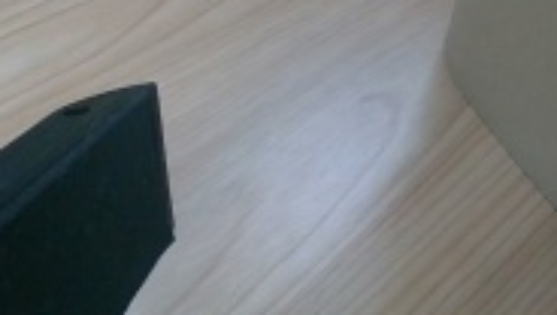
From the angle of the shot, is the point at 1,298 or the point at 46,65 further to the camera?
the point at 46,65

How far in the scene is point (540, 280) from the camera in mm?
140

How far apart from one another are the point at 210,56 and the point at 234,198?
4.0 cm

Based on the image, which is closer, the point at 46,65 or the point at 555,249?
the point at 555,249

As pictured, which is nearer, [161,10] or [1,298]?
[1,298]

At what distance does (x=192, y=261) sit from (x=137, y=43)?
59mm

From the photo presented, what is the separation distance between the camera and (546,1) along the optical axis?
0.115 meters

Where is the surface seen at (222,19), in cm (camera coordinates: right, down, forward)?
(-1.4, -3.6, 17.5)

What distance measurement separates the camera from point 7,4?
0.177 meters

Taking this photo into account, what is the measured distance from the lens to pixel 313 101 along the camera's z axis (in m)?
0.163

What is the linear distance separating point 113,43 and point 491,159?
9.7 cm

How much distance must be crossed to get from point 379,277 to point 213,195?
40 millimetres

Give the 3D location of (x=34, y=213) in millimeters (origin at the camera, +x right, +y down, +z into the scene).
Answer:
(-23, 5, 70)

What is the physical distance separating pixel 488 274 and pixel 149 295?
0.070 m

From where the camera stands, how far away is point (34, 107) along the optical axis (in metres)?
0.162

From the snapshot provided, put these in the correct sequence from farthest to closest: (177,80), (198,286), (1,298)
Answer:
(177,80) → (198,286) → (1,298)

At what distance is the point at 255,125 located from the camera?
0.524ft

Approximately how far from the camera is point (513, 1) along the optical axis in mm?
128

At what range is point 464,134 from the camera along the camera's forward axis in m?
0.158

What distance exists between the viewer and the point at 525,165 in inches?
5.96

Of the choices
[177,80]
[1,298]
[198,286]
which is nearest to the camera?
[1,298]

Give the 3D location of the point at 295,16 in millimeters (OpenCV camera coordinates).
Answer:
(5, -38, 176)

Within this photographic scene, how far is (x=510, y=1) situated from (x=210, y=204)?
3.05 inches
